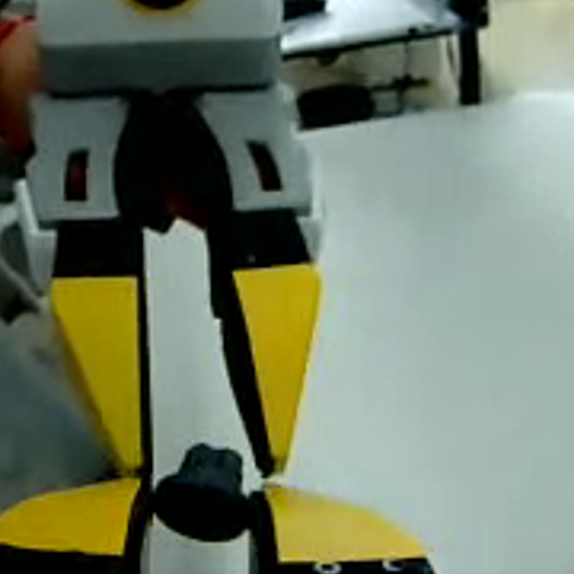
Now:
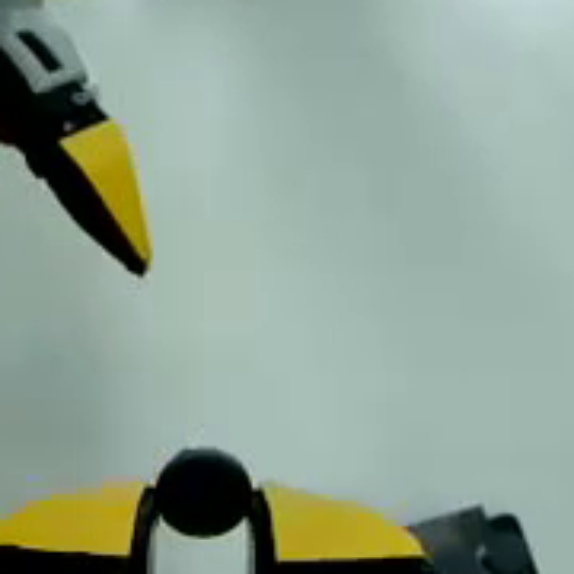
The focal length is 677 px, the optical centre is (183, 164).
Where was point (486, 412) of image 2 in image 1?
out of view
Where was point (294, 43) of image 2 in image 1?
[431, 186]
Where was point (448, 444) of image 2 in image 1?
out of view
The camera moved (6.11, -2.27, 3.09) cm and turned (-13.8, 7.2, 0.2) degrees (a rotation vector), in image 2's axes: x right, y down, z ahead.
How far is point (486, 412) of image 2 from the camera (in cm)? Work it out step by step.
In image 1: out of view, so can't triangulate
Depth: about 32.6 cm
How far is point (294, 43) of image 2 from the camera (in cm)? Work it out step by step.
In image 1: (431, 186)
Lens distortion: too large to triangulate
Depth: about 64.7 cm
